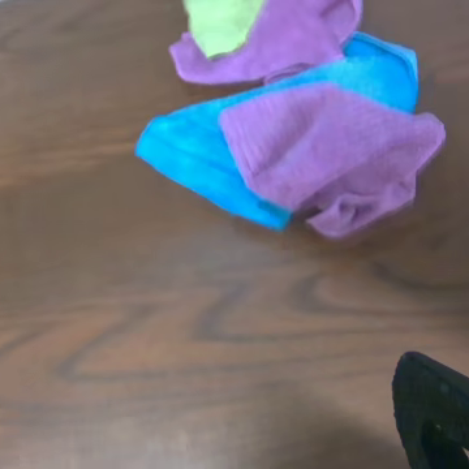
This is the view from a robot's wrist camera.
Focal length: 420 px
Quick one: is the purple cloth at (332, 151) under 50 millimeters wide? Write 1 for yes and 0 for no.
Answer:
0
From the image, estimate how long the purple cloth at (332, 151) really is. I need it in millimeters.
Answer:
Estimated 186 millimeters.
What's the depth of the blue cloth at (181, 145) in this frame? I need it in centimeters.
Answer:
Depth: 47 centimeters.
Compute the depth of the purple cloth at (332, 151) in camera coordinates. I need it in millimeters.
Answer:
I'd say 344 millimeters.
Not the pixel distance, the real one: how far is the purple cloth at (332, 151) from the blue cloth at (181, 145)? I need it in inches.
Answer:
It comes to 7 inches.
